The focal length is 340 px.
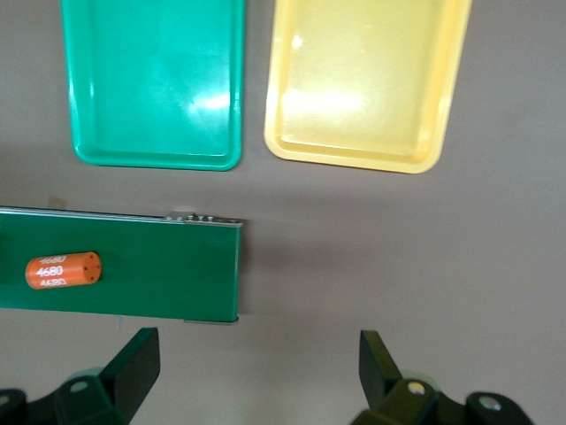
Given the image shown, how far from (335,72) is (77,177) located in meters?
0.437

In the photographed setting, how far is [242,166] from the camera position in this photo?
0.540m

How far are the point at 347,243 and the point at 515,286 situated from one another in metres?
0.304

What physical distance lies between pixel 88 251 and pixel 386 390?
49.8 cm

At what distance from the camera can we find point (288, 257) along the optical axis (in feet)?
1.873

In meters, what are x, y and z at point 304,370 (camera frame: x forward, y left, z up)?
(0.615, -0.035, -0.282)

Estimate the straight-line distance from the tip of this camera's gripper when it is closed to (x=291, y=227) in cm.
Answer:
39.9

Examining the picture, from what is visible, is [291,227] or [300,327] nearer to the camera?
[291,227]

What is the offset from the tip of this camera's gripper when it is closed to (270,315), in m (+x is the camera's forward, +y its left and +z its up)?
(0.429, 0.015, -0.116)

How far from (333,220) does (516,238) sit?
0.309 meters

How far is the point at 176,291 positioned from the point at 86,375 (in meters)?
0.417

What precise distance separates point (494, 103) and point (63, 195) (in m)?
0.696

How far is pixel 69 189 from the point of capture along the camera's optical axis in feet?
1.793

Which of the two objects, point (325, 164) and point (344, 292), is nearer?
point (325, 164)

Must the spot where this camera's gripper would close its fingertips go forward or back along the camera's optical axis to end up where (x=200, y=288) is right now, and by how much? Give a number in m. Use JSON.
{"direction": "forward", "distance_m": 0.346}

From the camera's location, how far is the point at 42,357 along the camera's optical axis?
608 millimetres

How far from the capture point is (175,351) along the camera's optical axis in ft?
1.991

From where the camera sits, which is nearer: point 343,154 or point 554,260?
point 343,154

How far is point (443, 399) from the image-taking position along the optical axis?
0.104 meters

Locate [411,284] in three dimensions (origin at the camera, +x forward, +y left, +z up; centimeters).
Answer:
(58.2, -21.6, -12.1)

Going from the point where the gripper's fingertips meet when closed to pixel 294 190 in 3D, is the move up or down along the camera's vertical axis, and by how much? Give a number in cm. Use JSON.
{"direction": "up", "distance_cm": 9.7}

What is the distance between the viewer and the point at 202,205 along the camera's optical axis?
1.813 feet

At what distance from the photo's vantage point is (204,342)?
603 mm

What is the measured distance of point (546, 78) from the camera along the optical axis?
1.686 feet

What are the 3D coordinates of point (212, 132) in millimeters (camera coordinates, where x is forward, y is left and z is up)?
(529, 112, 126)
